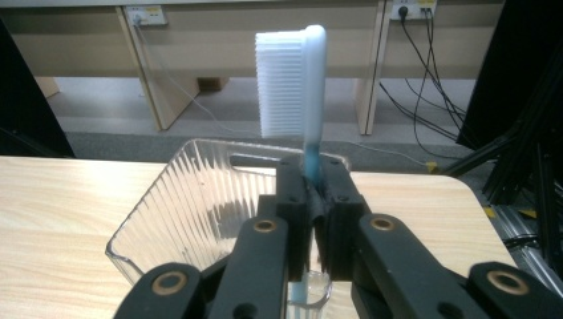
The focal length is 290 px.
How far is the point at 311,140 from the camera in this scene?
0.091 m

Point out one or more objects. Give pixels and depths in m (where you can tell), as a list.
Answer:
- toothbrush [312,100]: 0.086 m
- clear ribbed container [191,200]

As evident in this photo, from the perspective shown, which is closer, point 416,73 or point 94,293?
point 94,293

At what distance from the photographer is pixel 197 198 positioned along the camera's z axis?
0.205 metres

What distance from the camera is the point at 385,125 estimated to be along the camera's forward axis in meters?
1.741

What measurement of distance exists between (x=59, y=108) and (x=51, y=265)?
240.3 centimetres

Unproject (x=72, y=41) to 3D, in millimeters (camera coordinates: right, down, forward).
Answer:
(-1098, -619, 1507)

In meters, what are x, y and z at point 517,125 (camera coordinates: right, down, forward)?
(0.827, -0.118, 1.003)

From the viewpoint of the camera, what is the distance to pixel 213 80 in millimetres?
2204

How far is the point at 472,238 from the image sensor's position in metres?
0.258

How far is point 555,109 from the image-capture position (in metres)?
0.889

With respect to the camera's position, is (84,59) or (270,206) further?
(84,59)

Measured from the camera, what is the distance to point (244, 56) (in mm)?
1463

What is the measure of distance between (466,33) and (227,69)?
1.129 meters

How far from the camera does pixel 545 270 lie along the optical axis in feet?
3.044

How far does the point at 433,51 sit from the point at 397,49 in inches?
6.32

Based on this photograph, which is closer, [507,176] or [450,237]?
[450,237]

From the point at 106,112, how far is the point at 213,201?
2196 mm
